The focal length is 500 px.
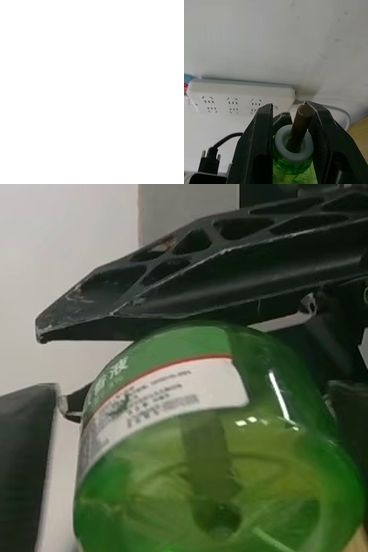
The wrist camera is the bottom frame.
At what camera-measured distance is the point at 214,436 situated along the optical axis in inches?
2.98

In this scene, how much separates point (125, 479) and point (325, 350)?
0.058 m

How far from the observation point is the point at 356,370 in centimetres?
11.6

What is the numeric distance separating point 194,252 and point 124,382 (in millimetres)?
29

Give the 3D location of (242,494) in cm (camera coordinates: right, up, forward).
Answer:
(0.9, -2.0, 8.0)

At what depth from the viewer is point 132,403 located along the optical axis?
81mm

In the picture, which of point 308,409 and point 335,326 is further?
point 335,326

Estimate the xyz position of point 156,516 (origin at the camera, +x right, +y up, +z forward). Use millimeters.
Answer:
(-4, -24, 80)

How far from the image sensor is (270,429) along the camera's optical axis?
0.074 meters

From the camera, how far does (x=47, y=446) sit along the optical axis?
0.078m

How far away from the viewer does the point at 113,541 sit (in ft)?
0.271

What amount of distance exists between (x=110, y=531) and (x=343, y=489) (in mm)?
38

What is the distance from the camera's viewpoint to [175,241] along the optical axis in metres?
0.103

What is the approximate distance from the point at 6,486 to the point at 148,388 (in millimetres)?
27

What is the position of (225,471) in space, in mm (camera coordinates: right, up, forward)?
(6, -16, 78)

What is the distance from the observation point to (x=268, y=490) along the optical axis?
8.0 centimetres

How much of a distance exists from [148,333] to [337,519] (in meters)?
0.046

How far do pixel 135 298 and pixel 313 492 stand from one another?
0.153 feet

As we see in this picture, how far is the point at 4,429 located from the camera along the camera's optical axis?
72 millimetres

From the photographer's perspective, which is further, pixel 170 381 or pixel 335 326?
pixel 335 326
